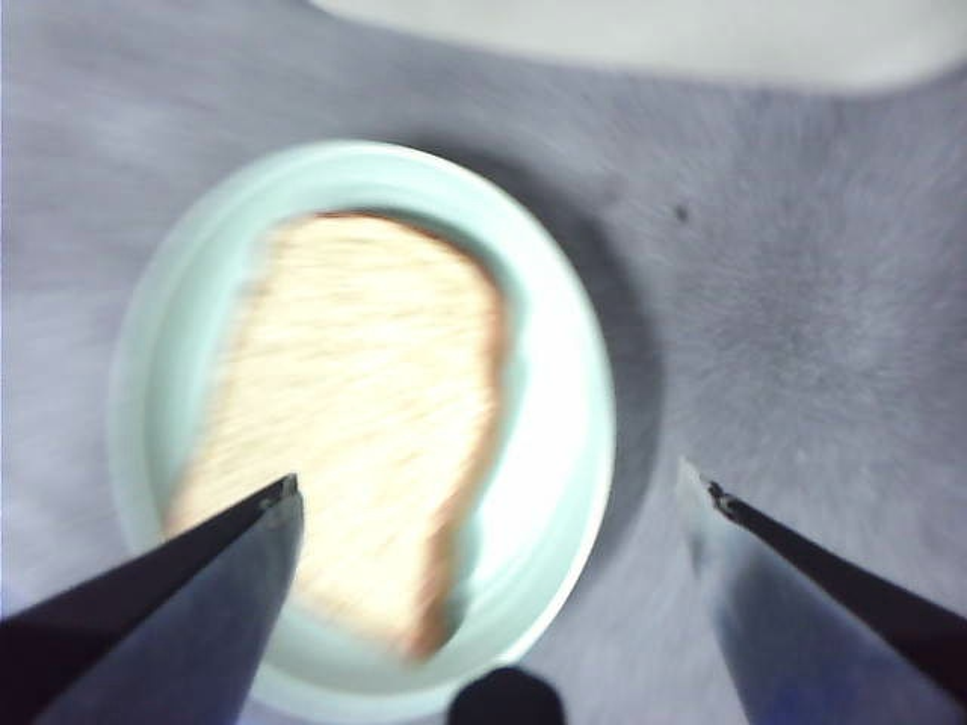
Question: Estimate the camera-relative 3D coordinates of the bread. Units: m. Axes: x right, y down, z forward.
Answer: [-0.048, 0.009, 0.234]

